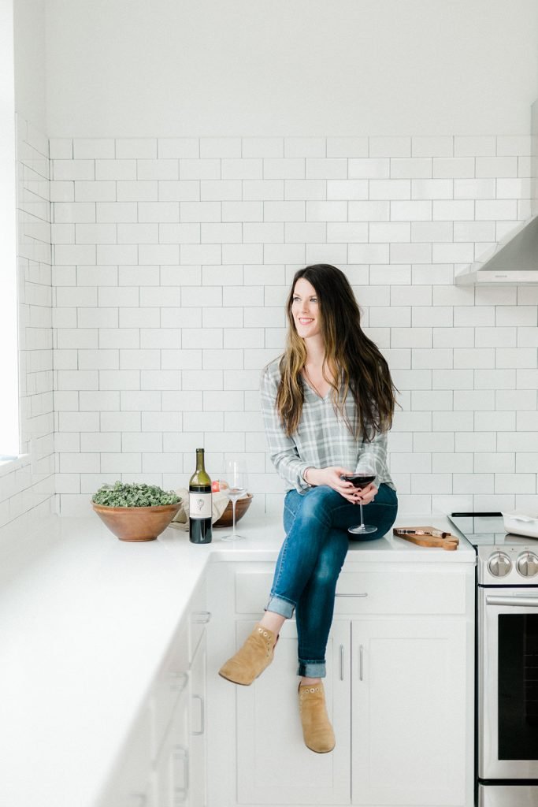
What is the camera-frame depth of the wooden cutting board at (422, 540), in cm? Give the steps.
Edges: (393, 532), (459, 541)
Actual span across the line of sight ~ 23.8 cm
Span in the image = sqrt((459 - 393)**2 + (541 - 532)**2) = 67 px
Focal length ~ 820 px
Depth = focal length * actual span / span in the image = 820 * 23.8 / 67 = 291.3 cm
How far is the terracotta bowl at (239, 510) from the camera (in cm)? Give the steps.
Edges: (248, 493), (225, 527)
Actual span across the line of sight ~ 16.0 cm
Span in the image = sqrt((248 - 225)**2 + (527 - 493)**2) = 41 px
Depth = focal length * actual span / span in the image = 820 * 16.0 / 41 = 320.0 cm
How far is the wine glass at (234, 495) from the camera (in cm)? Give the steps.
Edges: (238, 461), (232, 541)
Actual span across the line of sight ~ 28.6 cm
Span in the image = sqrt((238 - 232)**2 + (541 - 461)**2) = 80 px
Depth = focal length * actual span / span in the image = 820 * 28.6 / 80 = 293.1 cm
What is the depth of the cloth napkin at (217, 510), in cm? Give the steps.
Edges: (171, 524), (225, 487)
Actual span across the line of sight ~ 25.4 cm
Span in the image = sqrt((225 - 171)**2 + (524 - 487)**2) = 65 px
Depth = focal length * actual span / span in the image = 820 * 25.4 / 65 = 320.4 cm
